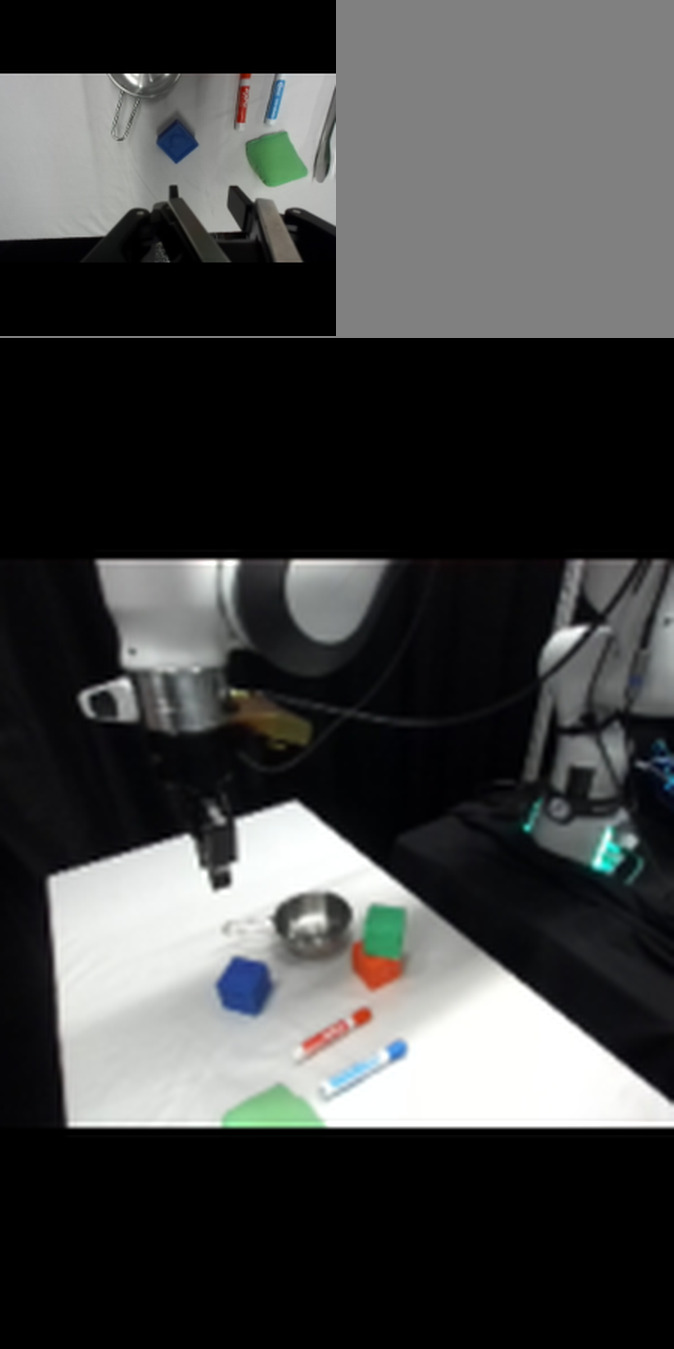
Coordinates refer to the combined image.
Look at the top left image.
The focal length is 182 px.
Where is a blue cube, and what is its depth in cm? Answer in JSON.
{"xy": [177, 141], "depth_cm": 33.3}
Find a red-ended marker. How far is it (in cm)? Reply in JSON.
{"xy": [242, 101], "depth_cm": 34.5}
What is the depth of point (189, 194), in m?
0.43
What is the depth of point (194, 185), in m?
0.42
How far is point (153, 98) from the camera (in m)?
0.35
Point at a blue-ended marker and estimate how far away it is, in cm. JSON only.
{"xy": [275, 99], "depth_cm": 34.5}
